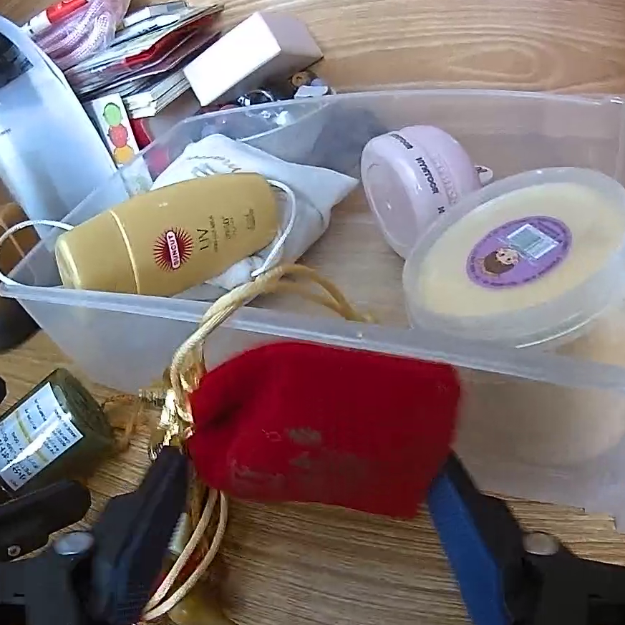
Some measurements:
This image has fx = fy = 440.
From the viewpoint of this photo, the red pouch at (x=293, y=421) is 0.088 meters away.
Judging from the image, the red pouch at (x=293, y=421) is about 0.058 meters long.
